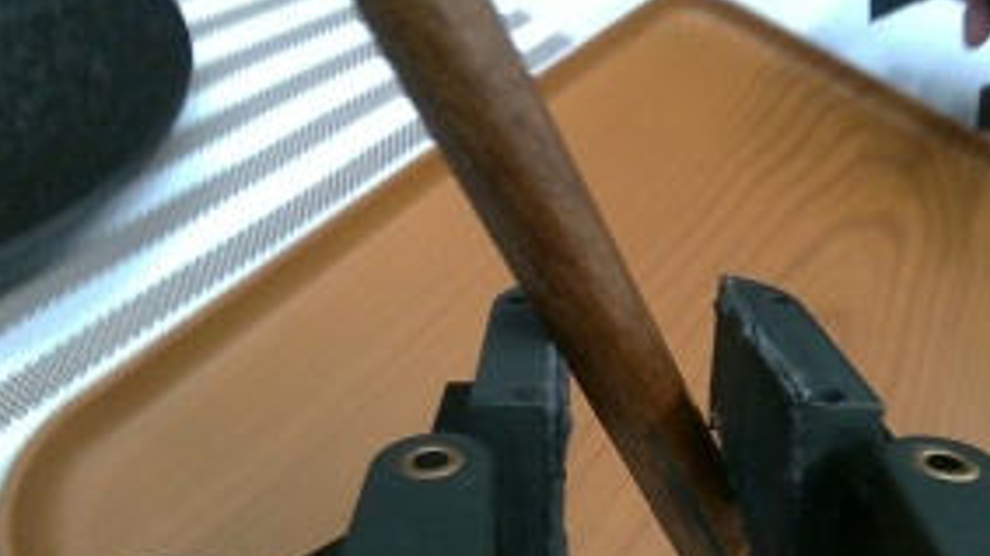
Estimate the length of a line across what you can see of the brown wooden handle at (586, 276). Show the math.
Physical size ≈ 1.1 cm
Opposite edges: (534, 304), (621, 258)
Apparent size = √((621 − 534)² + (304 − 258)²) = 98 px
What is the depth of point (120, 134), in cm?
20.8
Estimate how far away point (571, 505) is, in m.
0.192
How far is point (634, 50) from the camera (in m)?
0.350
